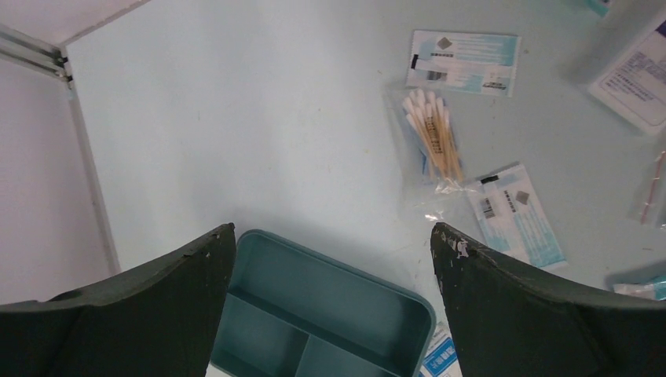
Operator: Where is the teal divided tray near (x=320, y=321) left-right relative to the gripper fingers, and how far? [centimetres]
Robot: left by 1.5 centimeters
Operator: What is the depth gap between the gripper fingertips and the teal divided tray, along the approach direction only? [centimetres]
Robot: roughly 4.3 centimeters
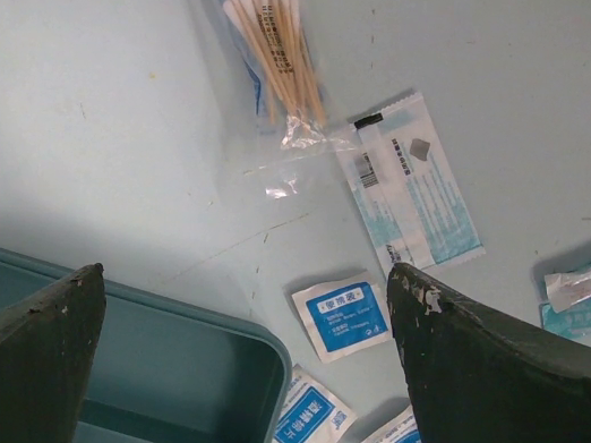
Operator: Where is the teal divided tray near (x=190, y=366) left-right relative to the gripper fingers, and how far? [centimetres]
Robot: left by 3.3 centimeters
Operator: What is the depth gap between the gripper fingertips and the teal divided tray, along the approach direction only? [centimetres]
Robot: roughly 3.6 centimeters
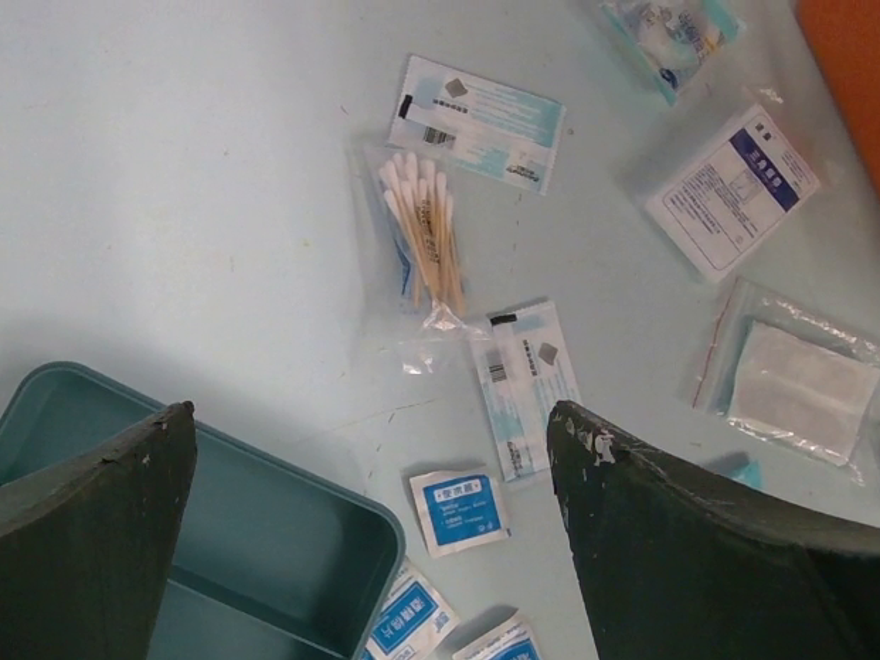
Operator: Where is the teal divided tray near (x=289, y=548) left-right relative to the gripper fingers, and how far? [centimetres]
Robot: left by 4.6 centimeters
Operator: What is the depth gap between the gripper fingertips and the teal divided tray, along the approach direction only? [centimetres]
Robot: roughly 4.8 centimeters
